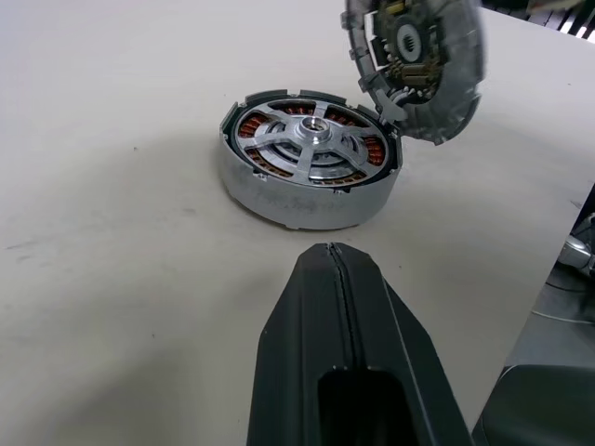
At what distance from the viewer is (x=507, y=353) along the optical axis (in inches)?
5.58

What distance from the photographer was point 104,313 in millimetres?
125

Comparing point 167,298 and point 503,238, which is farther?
point 503,238

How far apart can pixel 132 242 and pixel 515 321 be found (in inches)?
6.40

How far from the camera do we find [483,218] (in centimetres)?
19.6

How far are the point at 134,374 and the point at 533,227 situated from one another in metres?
0.205

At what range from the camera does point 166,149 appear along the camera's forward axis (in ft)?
0.631

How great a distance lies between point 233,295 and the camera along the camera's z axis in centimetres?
14.2

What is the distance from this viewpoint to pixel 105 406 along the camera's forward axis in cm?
10.5

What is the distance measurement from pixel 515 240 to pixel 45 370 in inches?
8.25

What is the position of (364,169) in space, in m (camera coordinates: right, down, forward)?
(0.032, -0.026, 0.176)

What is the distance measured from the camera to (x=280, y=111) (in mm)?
202

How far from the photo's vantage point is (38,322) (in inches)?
4.63

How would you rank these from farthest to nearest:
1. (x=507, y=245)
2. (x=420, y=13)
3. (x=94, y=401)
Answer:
(x=507, y=245) > (x=420, y=13) > (x=94, y=401)

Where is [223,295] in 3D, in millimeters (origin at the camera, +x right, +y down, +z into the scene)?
(-28, 27, 141)

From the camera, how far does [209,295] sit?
13.9cm

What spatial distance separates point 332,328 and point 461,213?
15.8cm

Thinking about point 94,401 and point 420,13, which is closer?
point 94,401

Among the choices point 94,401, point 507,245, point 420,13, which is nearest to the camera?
point 94,401

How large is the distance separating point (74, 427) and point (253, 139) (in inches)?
5.23

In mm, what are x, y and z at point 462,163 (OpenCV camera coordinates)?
(103, -38, 227)

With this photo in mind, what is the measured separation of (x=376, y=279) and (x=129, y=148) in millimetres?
159
